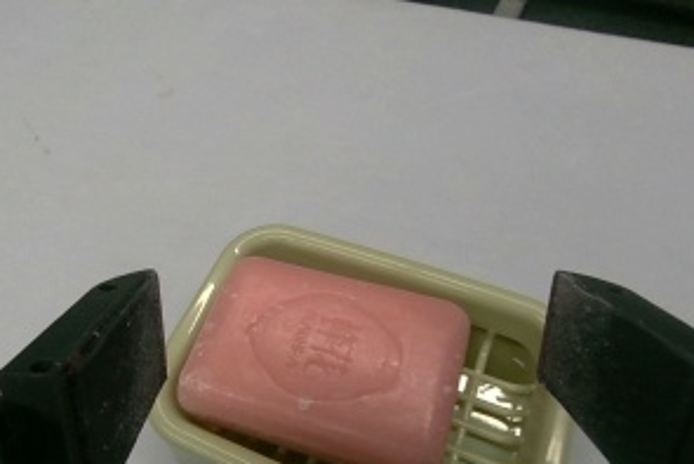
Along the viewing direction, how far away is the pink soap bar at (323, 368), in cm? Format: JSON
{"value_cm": 14.2}
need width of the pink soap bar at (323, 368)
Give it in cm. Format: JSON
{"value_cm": 5.2}
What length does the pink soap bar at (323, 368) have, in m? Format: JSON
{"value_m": 0.076}
